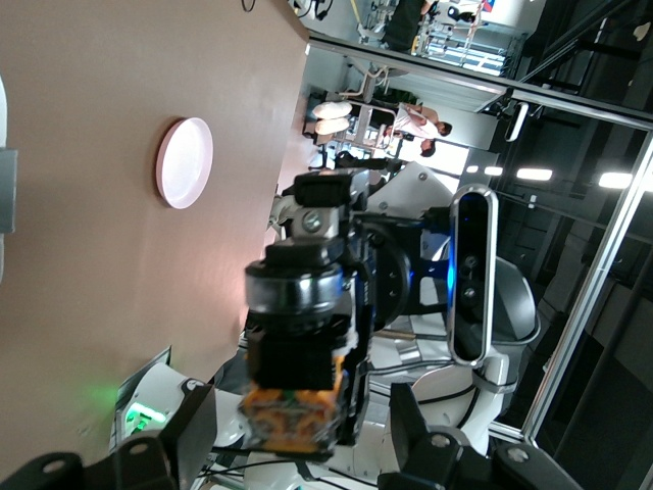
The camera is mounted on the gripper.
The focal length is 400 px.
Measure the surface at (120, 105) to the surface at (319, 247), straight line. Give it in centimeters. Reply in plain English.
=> I get 53.5 centimetres.
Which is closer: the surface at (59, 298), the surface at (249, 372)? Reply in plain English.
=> The surface at (249, 372), it seems.
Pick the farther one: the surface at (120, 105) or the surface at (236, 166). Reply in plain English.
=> Farther: the surface at (236, 166)
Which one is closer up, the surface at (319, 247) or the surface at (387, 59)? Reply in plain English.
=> the surface at (319, 247)
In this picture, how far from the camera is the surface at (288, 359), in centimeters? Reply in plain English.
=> Approximately 16.9 centimetres.
